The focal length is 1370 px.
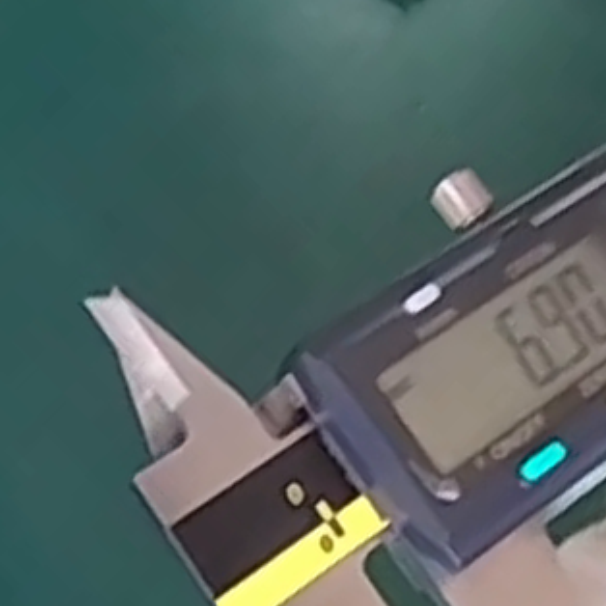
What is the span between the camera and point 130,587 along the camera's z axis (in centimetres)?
78.7

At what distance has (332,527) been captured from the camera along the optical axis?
0.14 metres

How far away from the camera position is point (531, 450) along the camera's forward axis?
0.14m

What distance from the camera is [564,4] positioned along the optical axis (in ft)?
1.67

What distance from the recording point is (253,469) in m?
0.14

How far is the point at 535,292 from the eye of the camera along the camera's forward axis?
0.504 feet
